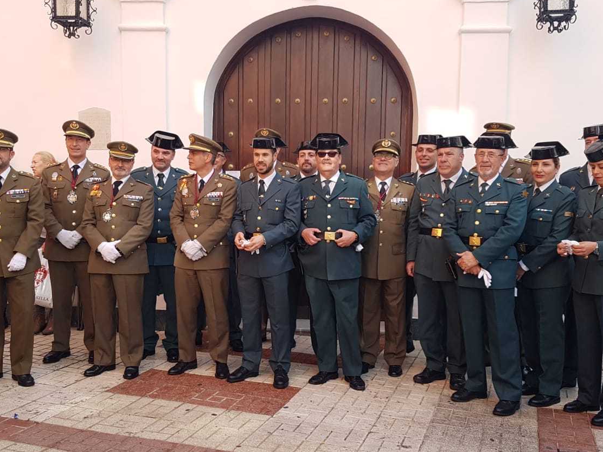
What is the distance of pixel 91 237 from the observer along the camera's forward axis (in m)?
5.14

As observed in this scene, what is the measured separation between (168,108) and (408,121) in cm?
267

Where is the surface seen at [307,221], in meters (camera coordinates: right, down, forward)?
(0.05, -0.04, 5.13)

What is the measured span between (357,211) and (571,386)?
224cm

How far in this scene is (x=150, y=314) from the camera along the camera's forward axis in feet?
18.8

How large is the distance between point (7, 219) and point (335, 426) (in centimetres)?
296

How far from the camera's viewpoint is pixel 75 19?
21.4 feet

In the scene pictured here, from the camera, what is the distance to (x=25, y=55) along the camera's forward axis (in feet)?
23.0

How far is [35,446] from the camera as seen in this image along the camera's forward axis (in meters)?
3.66

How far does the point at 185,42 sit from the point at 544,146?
12.9 feet

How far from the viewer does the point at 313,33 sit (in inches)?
280

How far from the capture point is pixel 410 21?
6.59 m

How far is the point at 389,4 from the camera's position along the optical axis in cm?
661

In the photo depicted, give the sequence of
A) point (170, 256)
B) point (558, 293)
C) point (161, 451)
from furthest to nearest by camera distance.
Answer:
1. point (170, 256)
2. point (558, 293)
3. point (161, 451)

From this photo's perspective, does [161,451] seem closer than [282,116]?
Yes

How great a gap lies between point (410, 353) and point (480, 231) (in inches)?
77.7

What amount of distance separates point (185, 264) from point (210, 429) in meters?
1.55

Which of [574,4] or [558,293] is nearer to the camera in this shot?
[558,293]

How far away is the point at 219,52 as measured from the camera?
22.3 ft

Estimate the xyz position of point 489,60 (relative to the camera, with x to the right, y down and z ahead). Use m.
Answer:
(1.91, -1.68, 6.45)

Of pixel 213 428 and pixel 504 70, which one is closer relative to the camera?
pixel 213 428

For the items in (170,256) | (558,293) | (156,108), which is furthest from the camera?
(156,108)

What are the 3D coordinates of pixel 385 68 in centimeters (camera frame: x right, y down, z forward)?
(94, -177, 710)
